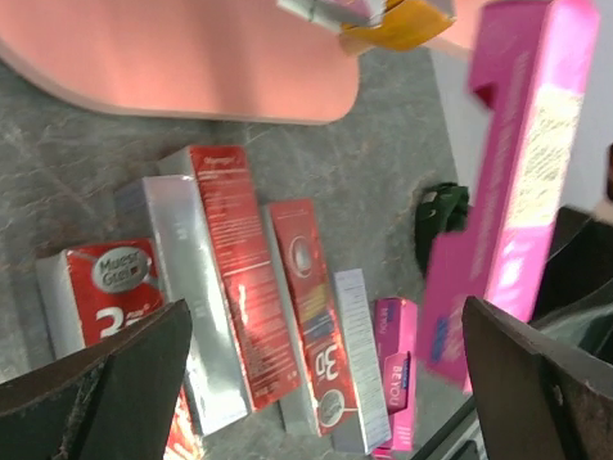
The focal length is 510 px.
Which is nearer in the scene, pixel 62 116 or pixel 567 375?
pixel 567 375

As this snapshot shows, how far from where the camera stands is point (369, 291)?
562 millimetres

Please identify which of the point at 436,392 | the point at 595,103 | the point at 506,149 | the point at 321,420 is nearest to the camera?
the point at 506,149

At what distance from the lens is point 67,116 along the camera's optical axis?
13.21 inches

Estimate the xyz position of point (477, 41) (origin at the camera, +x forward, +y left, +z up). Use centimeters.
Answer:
(19.9, -6.8, 7.5)

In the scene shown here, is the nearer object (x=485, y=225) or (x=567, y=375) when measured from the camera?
(x=567, y=375)

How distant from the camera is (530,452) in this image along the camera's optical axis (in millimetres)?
97

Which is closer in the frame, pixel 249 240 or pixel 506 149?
pixel 506 149

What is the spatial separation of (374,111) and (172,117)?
328mm

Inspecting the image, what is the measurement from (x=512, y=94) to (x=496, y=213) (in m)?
0.046

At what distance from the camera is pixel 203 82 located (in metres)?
0.393

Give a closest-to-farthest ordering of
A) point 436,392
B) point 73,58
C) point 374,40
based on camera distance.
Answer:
point 374,40 < point 73,58 < point 436,392

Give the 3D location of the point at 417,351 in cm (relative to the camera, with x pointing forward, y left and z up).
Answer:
(23.0, -5.1, -5.7)

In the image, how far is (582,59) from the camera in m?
0.190

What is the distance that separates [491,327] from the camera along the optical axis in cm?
12.0

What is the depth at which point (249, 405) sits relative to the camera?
349 mm

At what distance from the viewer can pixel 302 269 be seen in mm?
420

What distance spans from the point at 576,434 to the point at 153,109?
335mm

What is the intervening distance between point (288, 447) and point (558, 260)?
27.4cm

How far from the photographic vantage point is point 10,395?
8.3cm

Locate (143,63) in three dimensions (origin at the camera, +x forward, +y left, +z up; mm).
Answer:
(353, 111, 114)

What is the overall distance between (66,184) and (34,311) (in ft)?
0.270

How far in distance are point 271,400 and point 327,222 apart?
0.212m
